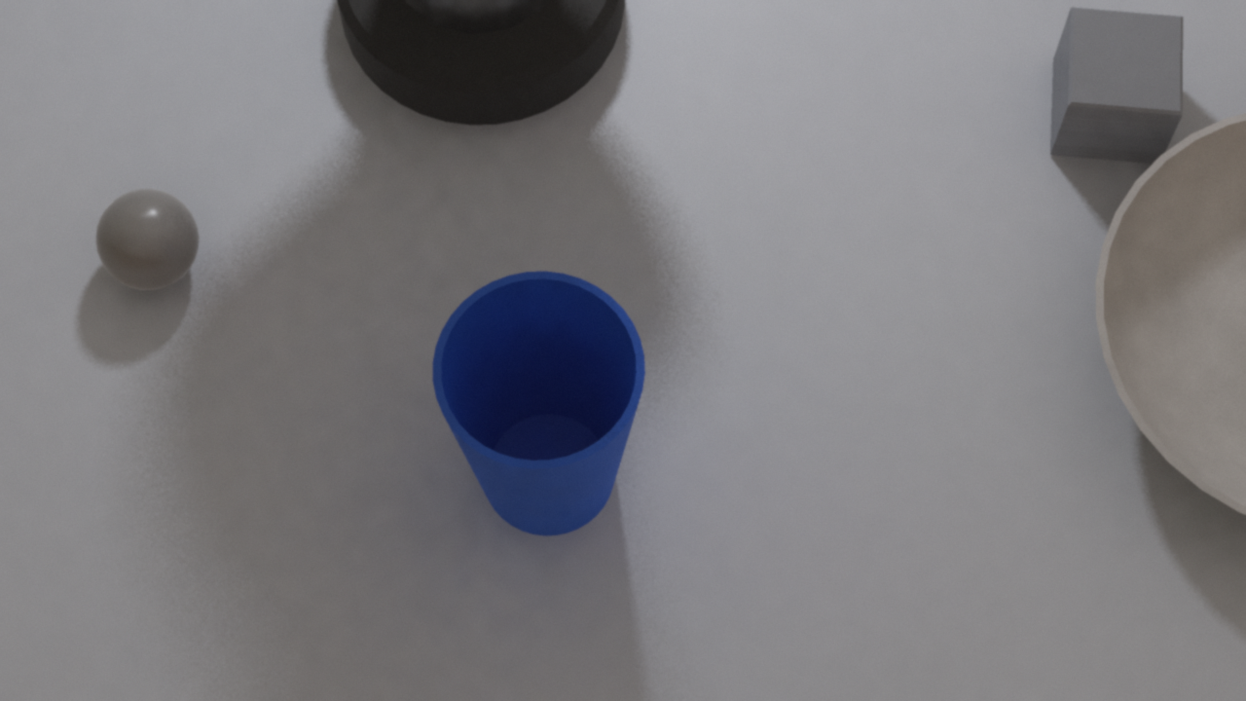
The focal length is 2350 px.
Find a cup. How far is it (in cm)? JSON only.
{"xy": [540, 395], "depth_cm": 89.6}
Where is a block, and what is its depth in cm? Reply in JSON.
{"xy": [1117, 85], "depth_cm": 91.8}
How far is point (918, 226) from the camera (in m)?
0.945
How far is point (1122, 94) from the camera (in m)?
0.917
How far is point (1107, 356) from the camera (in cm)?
87.9
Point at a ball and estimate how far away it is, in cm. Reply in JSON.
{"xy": [147, 239], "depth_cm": 90.1}
